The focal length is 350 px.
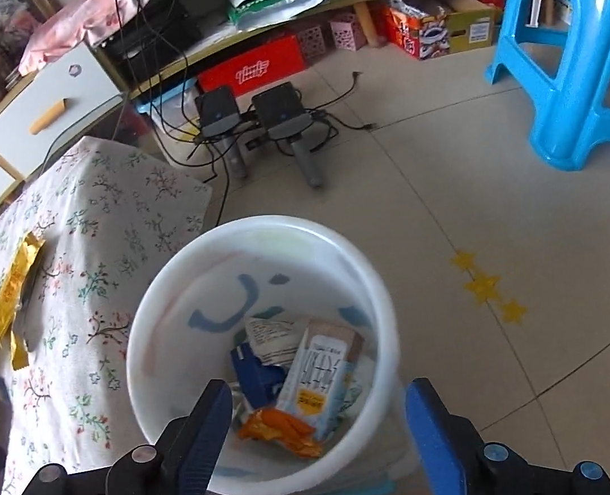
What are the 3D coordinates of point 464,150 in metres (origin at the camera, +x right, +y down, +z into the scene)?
(0.320, -0.208, 0.640)

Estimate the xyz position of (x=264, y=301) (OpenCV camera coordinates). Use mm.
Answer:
(-41, 53, 344)

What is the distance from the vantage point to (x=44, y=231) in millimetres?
327

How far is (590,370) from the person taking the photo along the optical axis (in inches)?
14.92

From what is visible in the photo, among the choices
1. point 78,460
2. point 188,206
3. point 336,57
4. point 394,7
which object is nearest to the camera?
point 78,460

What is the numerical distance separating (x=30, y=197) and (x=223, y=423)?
0.491 metres

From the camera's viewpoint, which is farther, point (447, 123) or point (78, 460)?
point (447, 123)

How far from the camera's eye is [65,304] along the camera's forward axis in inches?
10.15

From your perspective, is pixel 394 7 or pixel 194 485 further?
pixel 394 7

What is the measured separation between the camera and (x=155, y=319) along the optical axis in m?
0.246

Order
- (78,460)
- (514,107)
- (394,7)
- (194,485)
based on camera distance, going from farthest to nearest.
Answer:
(394,7)
(514,107)
(78,460)
(194,485)

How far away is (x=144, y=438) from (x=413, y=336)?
402 millimetres

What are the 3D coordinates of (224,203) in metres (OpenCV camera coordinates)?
(-0.167, -0.094, 0.709)

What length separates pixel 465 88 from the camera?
73.9cm

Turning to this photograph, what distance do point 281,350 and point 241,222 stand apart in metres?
0.137

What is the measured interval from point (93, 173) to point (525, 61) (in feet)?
2.596

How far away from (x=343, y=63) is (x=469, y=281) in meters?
0.707

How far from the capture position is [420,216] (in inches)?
23.06

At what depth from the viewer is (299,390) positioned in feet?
0.947

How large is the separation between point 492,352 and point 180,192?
52.1 centimetres

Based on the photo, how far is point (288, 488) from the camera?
0.518 ft

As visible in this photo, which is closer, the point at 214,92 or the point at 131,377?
the point at 131,377

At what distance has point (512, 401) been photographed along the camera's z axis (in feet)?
1.308
